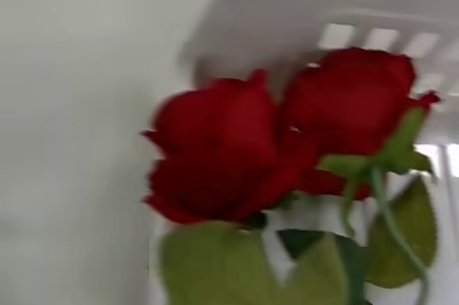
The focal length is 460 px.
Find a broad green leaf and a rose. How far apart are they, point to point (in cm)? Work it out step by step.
Broad green leaf: at (214, 281), depth ≈ 17.5 cm
Rose: at (226, 148), depth ≈ 19.0 cm
Gap in the image plane ≈ 5.0 cm
Depth gap = 19.0 - 17.5 = 1.5 cm
Total distance = sqrt(gap in the image plane^2 + depth gap^2) = sqrt(5.0^2 + 1.5^2) = 5.2 cm
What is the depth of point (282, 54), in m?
0.257
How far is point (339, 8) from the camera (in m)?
0.226
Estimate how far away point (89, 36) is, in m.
0.298
